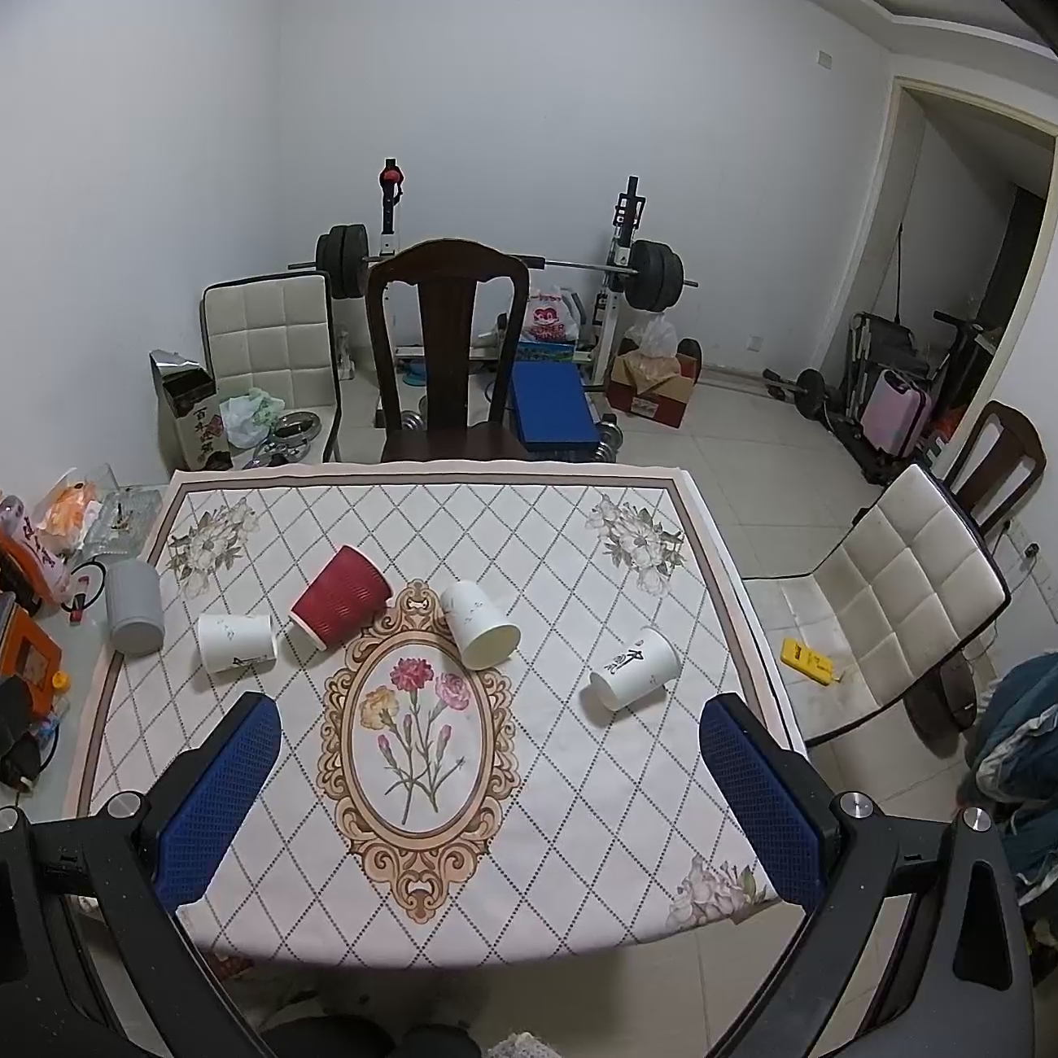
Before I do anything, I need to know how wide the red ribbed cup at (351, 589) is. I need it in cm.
around 11.1 centimetres

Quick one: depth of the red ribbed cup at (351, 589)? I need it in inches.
around 22.2 inches

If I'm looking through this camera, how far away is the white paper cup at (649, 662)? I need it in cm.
around 52.9 centimetres

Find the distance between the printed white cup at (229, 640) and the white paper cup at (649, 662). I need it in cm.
around 47.5 centimetres

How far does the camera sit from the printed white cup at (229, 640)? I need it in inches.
around 20.2 inches

